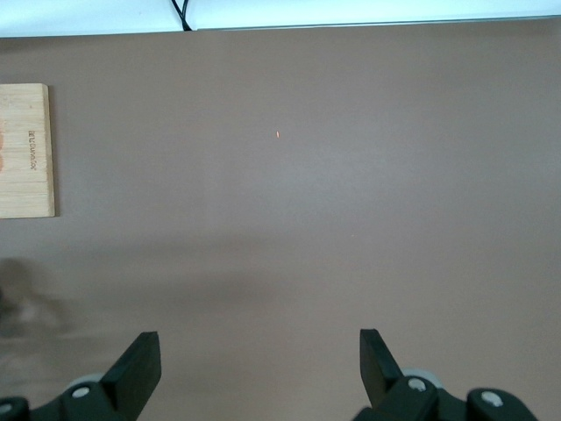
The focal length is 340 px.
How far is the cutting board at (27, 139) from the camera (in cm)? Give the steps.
Physical size: about 23.4 cm
Edges: (27, 84), (27, 217)
Apparent size = 217 - 84 = 133 px
Distance = focal length * physical size / apparent size = 340 * 23.4 / 133 = 59.8 cm
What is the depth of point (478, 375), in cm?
63.9
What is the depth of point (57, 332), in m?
0.63
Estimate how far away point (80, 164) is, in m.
0.62
